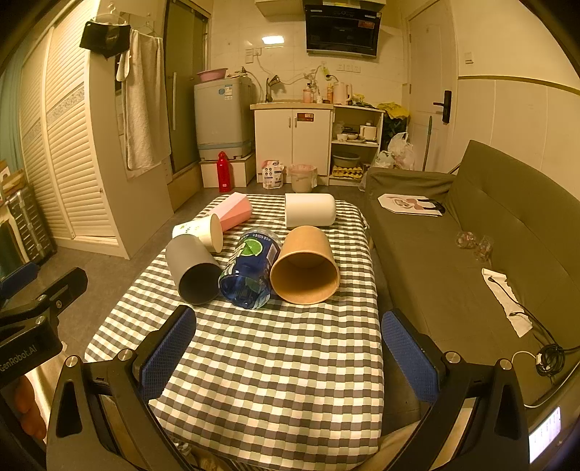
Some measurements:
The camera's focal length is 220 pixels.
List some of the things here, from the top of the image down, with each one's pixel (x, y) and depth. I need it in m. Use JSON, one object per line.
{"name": "washing machine", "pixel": [224, 117], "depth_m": 1.720}
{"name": "white cylindrical container", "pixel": [368, 132], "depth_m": 1.905}
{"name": "red bottle", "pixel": [222, 163], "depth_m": 1.876}
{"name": "trash can", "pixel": [303, 177], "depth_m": 1.831}
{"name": "pink box", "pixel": [237, 208], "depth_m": 0.450}
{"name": "white cylindrical container", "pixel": [316, 209], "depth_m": 0.437}
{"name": "white paper cup", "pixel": [207, 229], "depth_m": 0.352}
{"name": "dark gray cup", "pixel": [195, 273], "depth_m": 0.320}
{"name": "blue plastic bottle", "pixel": [244, 281], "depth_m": 0.266}

